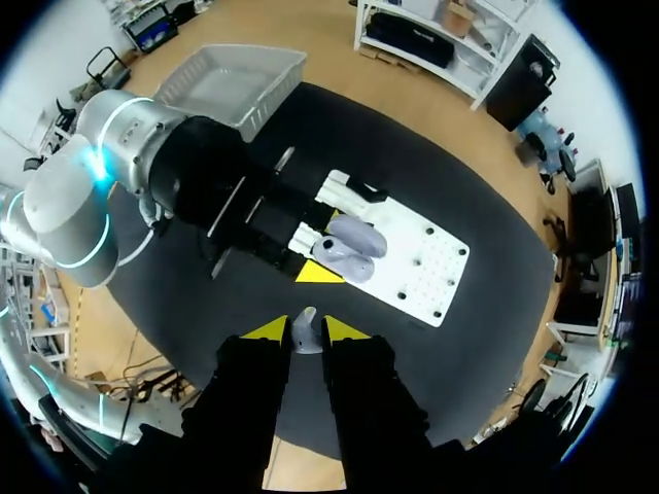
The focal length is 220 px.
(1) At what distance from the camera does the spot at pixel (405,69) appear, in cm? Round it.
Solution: 132 cm
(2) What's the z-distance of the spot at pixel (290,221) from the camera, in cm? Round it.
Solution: 36 cm
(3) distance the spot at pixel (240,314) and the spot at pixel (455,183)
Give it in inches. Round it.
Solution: 19 in
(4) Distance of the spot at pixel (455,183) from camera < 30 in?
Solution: Yes
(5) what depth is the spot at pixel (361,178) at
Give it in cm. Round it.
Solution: 37 cm
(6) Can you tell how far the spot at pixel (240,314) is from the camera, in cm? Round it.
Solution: 34 cm
